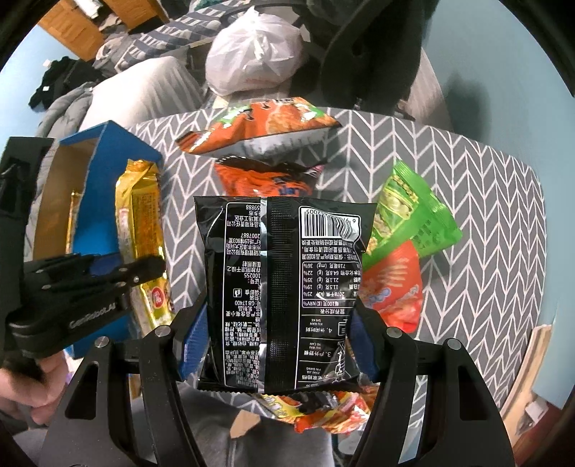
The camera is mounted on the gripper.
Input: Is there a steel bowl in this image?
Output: no
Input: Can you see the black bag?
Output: yes
